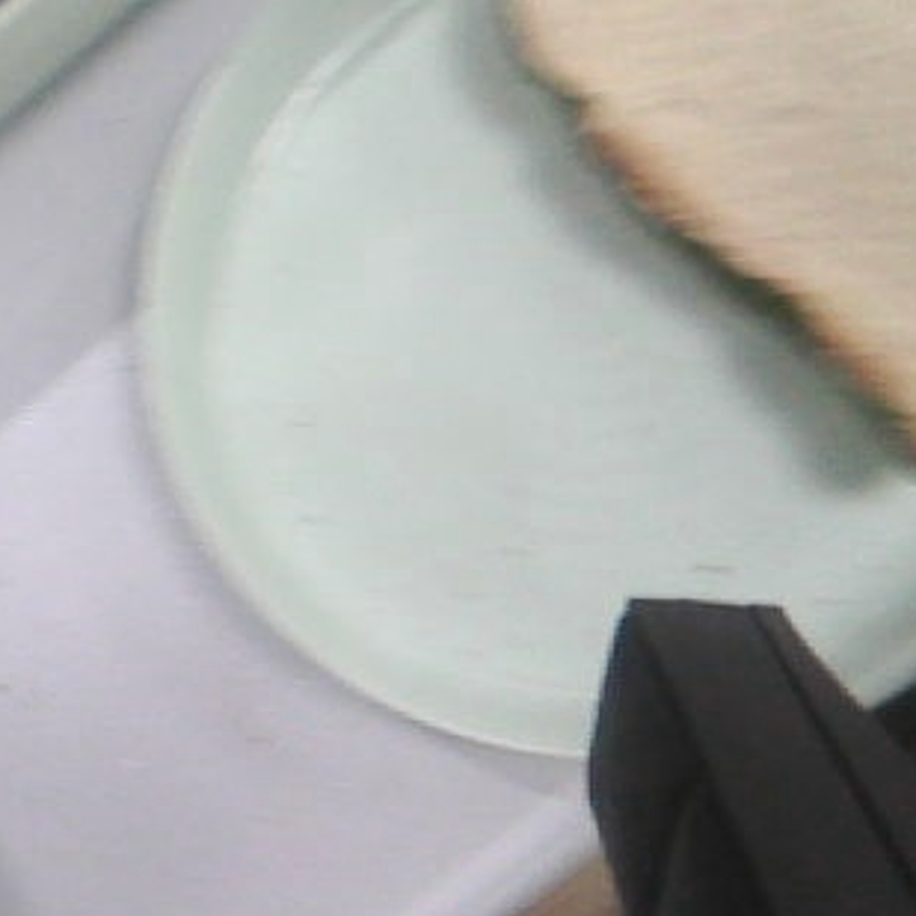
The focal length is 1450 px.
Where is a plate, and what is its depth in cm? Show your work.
Pixel: (463, 410)
Opposite edges: (223, 70), (880, 691)
Apparent size = sqrt((880 - 223)^2 + (691 - 70)^2) = 904 px
True size ≈ 17.5 cm
Distance = focal length * true size / apparent size = 1450 * 17.5 / 904 = 28.1 cm
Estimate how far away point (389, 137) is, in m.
0.313
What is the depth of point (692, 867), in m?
0.090
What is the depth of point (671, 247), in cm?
29.7
